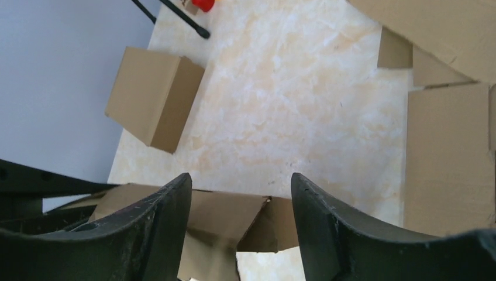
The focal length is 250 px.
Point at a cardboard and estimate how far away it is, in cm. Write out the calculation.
Location: (159, 76)
Opposite edges: (138, 139), (167, 54)
Span in pixels = sqrt((167 - 138)^2 + (139 - 54)^2) = 90 px
Physical span ≈ 18.0 cm
Depth = focal length * physical span / span in pixels = 250 * 18.0 / 90 = 50.0 cm
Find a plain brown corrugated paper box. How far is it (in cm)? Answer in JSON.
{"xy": [450, 194], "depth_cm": 21.8}
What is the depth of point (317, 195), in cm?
10.3
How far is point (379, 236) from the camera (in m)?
0.061
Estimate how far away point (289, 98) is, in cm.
38.0
